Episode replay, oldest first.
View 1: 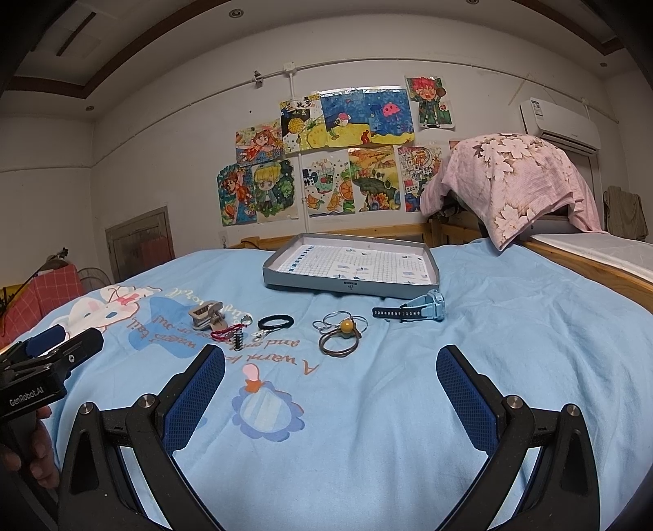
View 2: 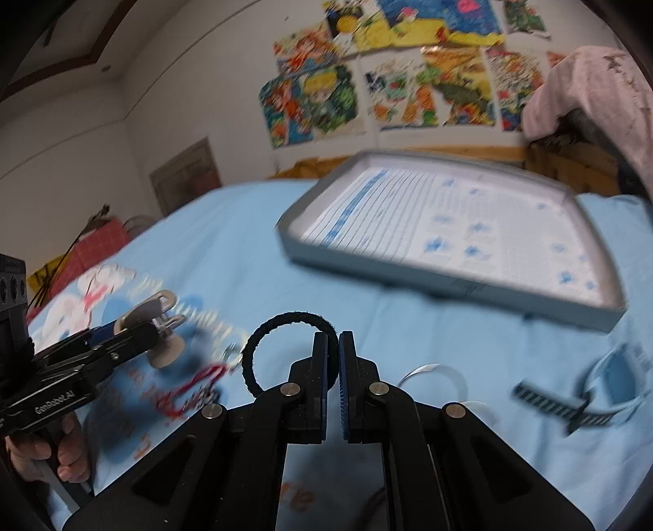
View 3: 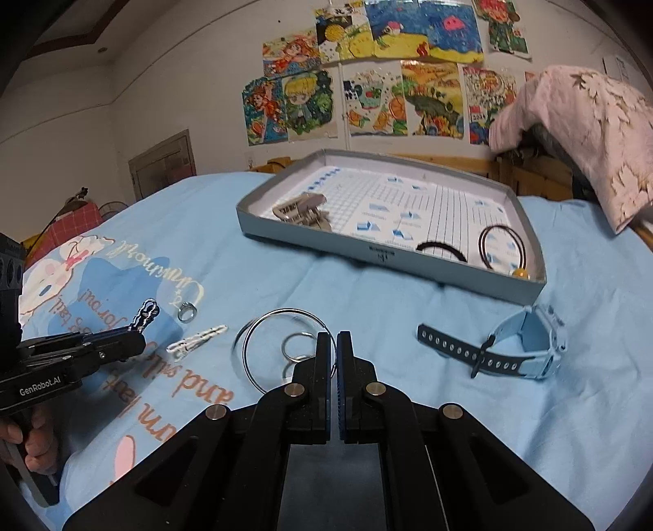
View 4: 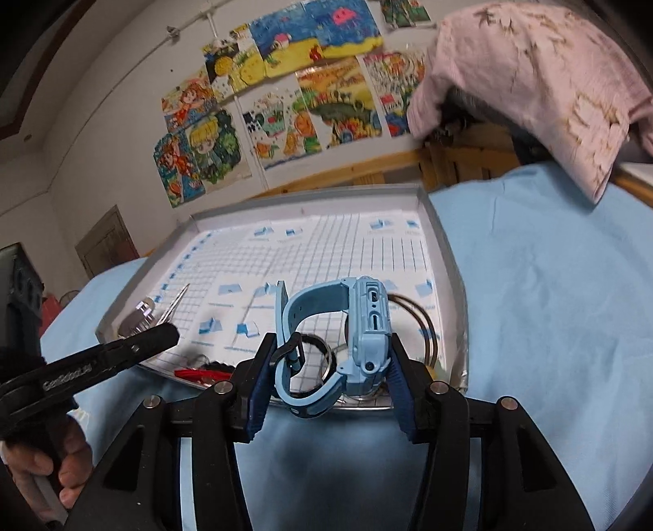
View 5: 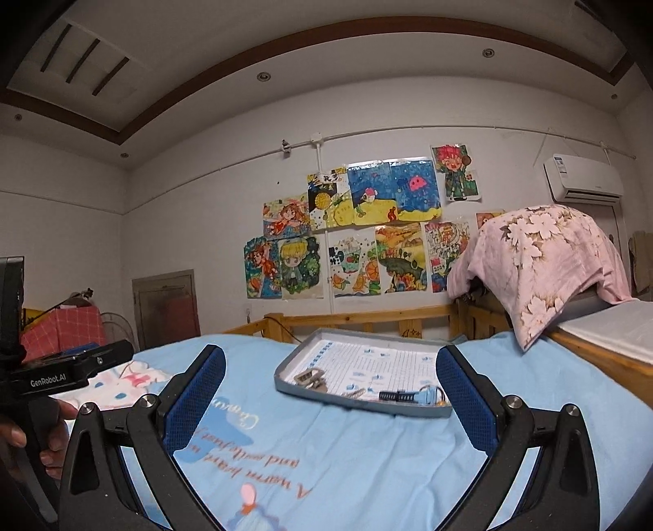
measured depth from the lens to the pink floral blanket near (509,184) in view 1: 50.7 cm
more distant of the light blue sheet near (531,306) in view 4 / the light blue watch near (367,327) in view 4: The light blue sheet
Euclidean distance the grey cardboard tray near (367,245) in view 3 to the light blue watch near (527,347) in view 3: 16.5 cm
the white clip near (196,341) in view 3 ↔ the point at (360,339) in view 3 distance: 13.2 cm
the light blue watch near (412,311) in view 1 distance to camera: 35.8 cm
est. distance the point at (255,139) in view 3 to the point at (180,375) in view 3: 133.2 cm
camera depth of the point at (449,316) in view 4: 15.4 cm
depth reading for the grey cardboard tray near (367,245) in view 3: 22.6 cm
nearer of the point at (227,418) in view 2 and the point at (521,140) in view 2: The point at (227,418) in view 2
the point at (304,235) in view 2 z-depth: 27.7 cm
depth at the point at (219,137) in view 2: 125.8 cm
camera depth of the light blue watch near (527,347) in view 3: 14.0 cm
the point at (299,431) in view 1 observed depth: 17.7 cm
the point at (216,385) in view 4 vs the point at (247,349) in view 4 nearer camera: The point at (216,385) in view 4
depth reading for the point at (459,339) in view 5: 114.1 cm
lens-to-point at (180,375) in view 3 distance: 14.5 cm
